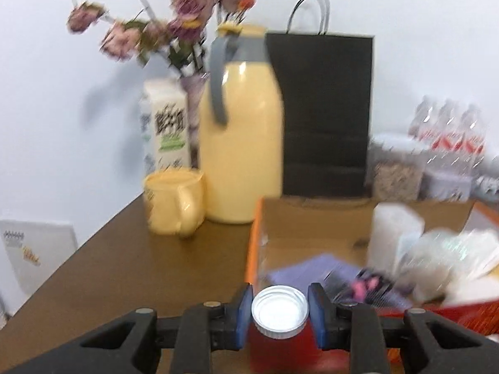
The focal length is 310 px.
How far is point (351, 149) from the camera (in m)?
0.60
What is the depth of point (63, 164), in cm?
74.8
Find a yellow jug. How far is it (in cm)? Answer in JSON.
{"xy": [240, 105], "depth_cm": 44.2}
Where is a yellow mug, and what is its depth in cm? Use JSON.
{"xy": [173, 192], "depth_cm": 43.1}
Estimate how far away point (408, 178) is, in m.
0.59
